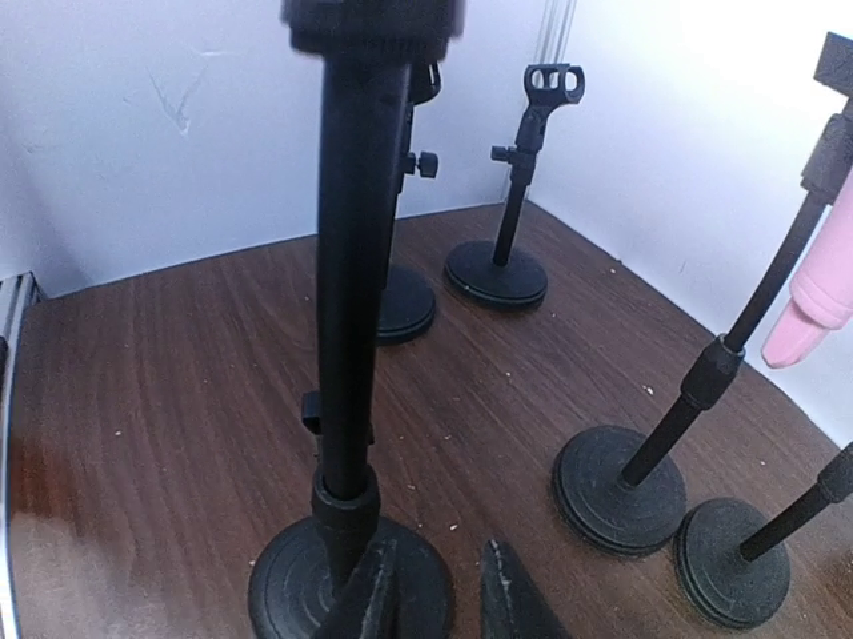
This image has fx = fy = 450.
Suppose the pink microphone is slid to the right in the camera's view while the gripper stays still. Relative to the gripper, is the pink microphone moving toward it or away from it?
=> Away from it.
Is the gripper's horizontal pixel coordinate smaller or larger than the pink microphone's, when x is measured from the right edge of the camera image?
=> Larger.
